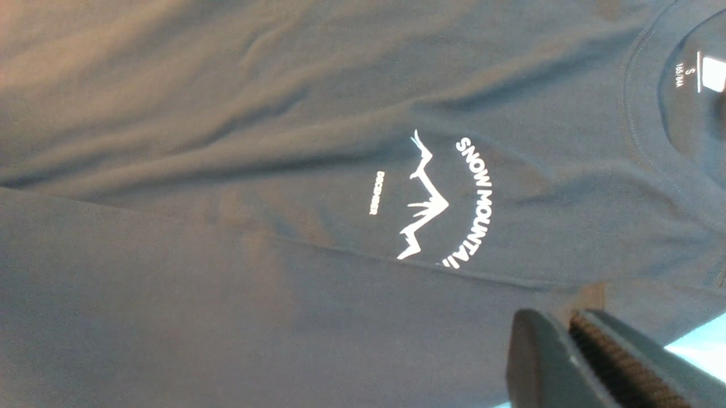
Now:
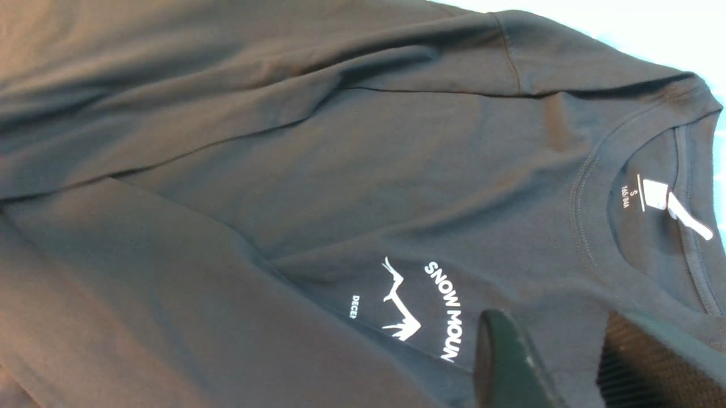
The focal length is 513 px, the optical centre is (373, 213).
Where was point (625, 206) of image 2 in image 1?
[678, 85]
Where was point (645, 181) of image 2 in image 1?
[706, 59]
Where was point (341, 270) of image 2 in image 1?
[366, 143]
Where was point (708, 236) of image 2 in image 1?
out of view
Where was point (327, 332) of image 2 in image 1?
[350, 207]
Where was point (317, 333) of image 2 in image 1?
[340, 207]
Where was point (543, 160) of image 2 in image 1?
[594, 30]
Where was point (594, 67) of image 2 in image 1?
out of view
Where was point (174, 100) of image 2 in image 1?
out of view
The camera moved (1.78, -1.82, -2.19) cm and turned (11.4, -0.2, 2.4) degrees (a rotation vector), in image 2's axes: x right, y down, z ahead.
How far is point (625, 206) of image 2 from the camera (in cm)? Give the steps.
Same point in image 1: (678, 85)
Lens distortion: small
Without the rotation = (678, 85) rotated by (-11.4, 0.2, -2.4) degrees = (668, 177)
Disparity in x = 668 - 625 = 43 px
Pixels from centre = 668 - 373 = 295 px
Depth = (focal length × move right - pixels from centre × move ahead) / disparity = (513 × 1.78 - 295 × (-2.19)) / 43 = (913.14 - (-646.05)) / 43 = 1559.19 / 43 = 36.3 cm
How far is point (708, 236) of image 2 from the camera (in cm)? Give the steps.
Same point in image 1: out of view, so can't triangulate
Depth ≈ 35.1 cm
